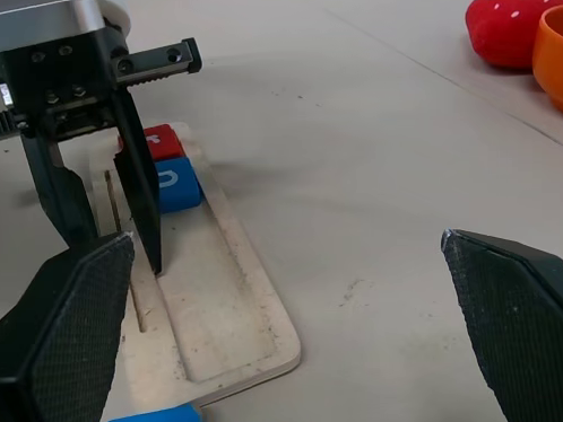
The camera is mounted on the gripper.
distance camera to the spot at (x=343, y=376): 16 cm.
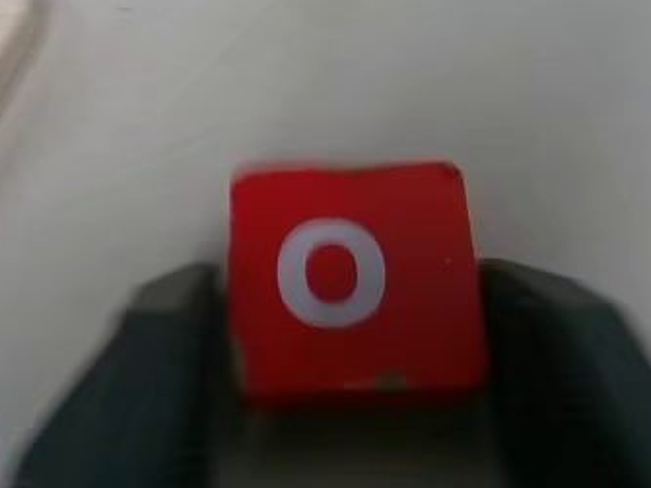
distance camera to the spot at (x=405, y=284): 9 cm.
